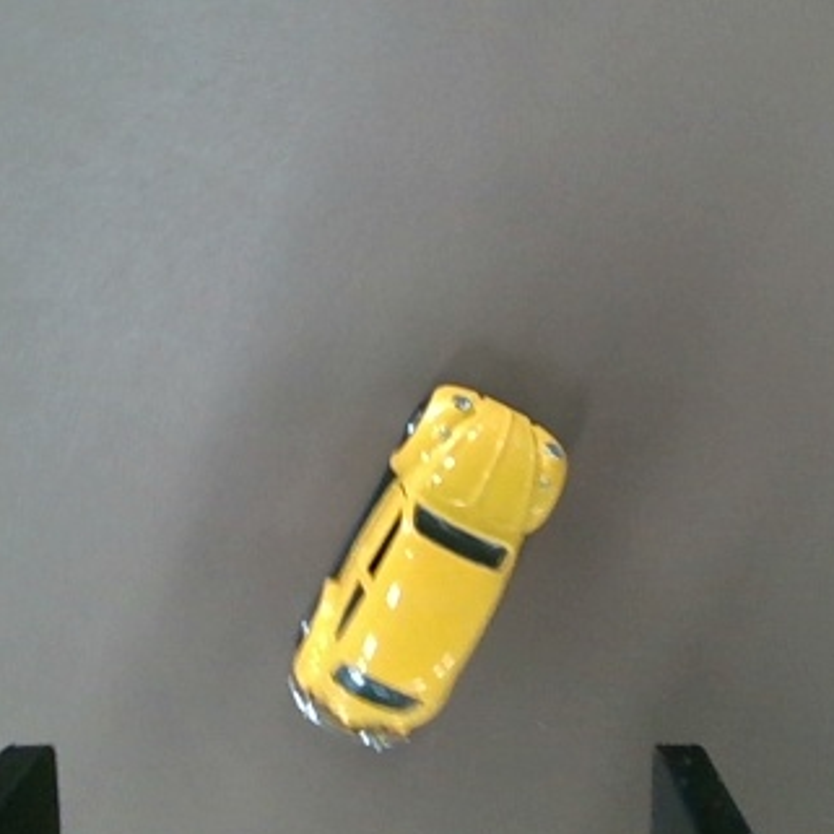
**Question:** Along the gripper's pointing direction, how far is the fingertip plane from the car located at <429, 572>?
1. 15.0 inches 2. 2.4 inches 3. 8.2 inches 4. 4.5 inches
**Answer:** 4. 4.5 inches

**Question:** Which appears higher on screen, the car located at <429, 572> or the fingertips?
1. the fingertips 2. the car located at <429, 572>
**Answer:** 2. the car located at <429, 572>

